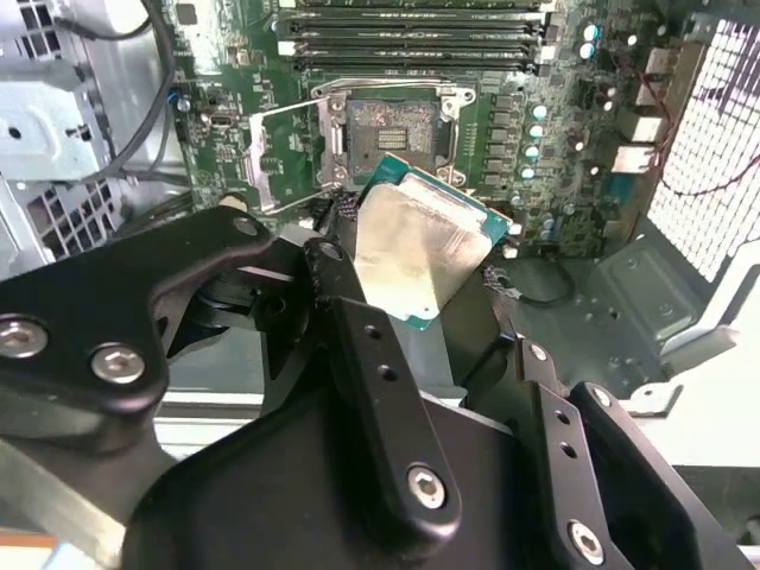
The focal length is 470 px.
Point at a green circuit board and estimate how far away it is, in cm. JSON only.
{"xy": [470, 89], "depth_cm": 29.1}
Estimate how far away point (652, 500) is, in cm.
8.8
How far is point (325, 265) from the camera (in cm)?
10.8
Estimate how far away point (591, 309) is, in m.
0.308
